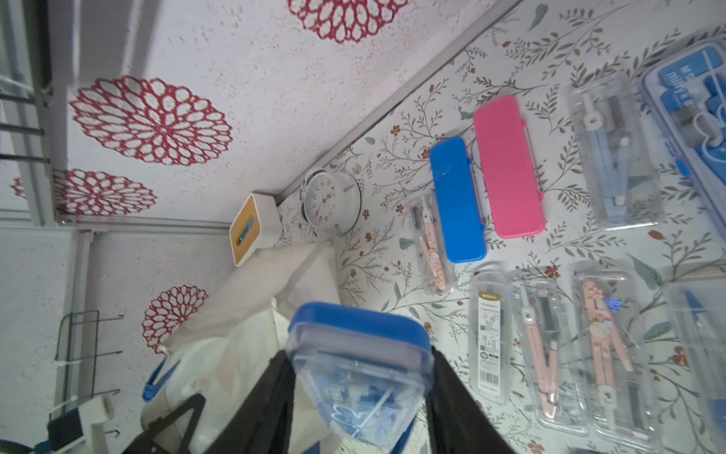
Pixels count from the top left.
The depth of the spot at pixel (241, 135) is 0.49 metres.
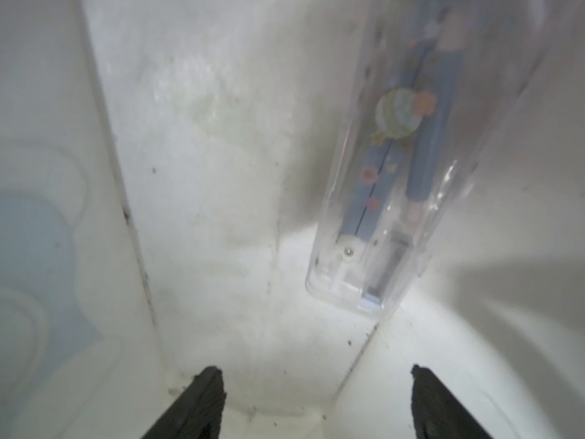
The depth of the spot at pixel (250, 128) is 0.11 metres.
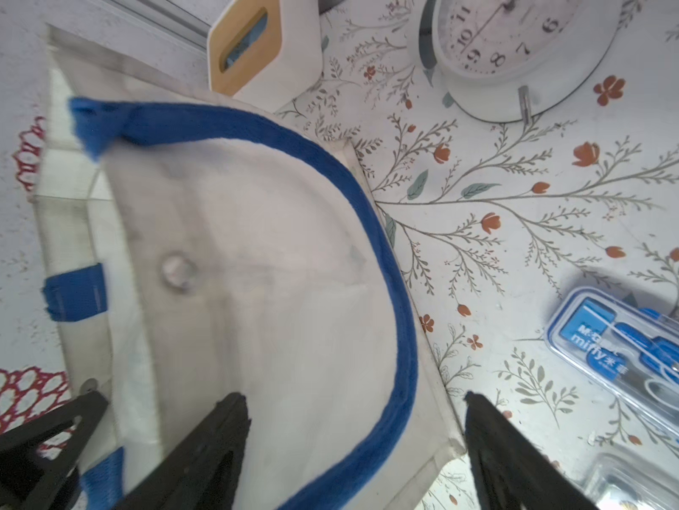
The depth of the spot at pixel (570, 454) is 0.20 metres.
